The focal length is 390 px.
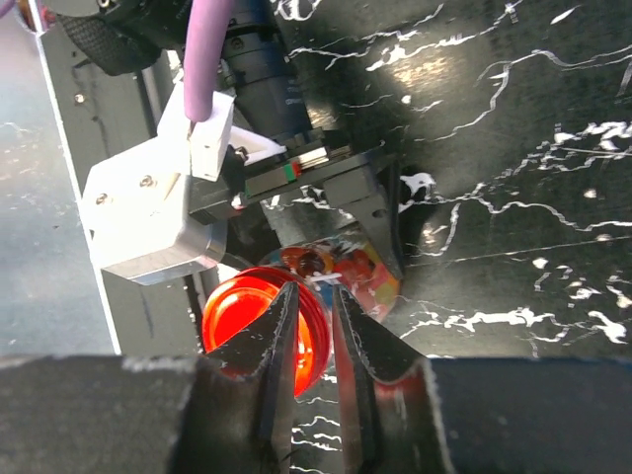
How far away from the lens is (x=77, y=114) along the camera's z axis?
15.80 inches

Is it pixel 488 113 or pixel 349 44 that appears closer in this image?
pixel 488 113

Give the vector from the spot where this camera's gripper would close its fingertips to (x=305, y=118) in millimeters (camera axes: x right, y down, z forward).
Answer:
(-6, -86, 59)

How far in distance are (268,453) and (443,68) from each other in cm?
25.1

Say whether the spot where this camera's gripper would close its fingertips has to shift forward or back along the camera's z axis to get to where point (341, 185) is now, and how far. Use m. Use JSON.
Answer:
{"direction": "forward", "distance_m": 0.032}

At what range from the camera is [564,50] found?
0.219 metres

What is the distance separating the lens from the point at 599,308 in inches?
9.09

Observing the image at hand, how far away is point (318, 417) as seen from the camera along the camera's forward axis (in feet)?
1.089

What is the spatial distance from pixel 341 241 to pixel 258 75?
0.109 meters

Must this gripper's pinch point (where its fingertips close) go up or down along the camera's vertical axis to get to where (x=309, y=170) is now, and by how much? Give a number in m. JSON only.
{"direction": "up", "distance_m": 0.052}

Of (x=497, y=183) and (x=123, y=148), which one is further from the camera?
(x=123, y=148)

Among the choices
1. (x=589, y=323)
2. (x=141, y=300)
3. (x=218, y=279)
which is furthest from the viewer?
(x=141, y=300)

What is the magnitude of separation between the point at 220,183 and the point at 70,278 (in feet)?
1.387

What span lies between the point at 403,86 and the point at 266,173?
0.140 metres

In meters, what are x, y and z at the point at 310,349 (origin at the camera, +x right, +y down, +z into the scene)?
(-0.004, 0.046, 0.164)

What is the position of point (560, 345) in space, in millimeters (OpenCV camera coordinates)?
(153, 66, 243)

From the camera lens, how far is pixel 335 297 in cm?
12.9

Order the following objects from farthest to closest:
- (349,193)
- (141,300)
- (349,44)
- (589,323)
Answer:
(141,300)
(349,44)
(589,323)
(349,193)

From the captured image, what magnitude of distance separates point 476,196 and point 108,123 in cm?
35.3

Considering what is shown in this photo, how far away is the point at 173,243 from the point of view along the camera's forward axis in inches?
4.90

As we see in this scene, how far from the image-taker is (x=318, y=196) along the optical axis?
0.984 ft

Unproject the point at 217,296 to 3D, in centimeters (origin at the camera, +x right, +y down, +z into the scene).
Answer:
(-4.8, 2.6, 18.2)

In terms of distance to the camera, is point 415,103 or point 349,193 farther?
point 415,103

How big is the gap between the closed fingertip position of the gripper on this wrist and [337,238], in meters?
0.111

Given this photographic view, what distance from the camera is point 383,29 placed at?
26.0 cm

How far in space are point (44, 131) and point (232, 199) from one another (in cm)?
42.7

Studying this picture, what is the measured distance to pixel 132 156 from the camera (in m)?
0.137
